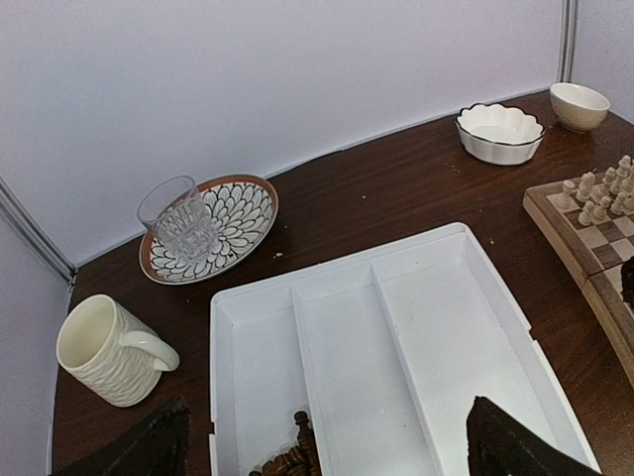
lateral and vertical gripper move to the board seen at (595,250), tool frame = Right by 28.1 cm; down by 2.8 cm
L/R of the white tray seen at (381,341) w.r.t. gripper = Right
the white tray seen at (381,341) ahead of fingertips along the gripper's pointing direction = 17.0 cm
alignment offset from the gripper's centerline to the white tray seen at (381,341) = Right by 4.8 cm; down by 11.2 cm
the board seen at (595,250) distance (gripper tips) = 33.9 cm
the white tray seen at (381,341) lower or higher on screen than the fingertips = Higher
